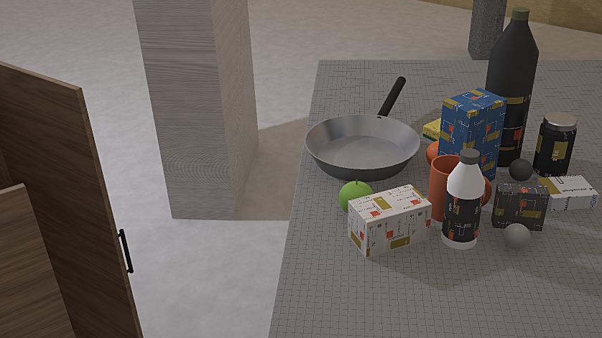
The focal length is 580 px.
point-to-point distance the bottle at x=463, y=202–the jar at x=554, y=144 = 11.9 in
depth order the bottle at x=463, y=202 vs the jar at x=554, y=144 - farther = the jar
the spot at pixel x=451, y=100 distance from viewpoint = 41.8 in
